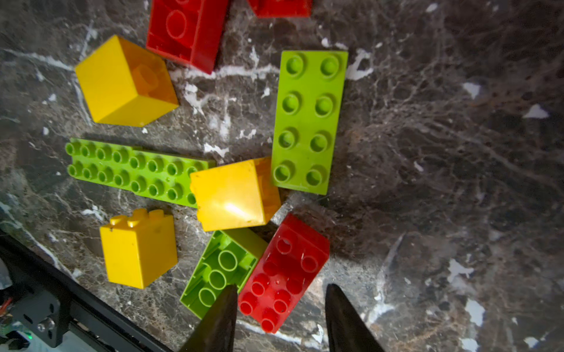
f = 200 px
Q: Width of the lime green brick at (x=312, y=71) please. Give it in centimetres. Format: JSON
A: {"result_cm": 3.1}
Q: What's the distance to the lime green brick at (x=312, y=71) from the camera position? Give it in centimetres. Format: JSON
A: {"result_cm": 9.5}
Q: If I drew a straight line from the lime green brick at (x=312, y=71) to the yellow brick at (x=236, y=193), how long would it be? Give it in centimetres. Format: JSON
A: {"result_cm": 6.8}
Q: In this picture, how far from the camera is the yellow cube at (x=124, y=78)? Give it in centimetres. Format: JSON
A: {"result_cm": 10.9}
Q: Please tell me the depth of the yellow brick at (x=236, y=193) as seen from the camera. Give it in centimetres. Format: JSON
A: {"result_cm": 10.3}
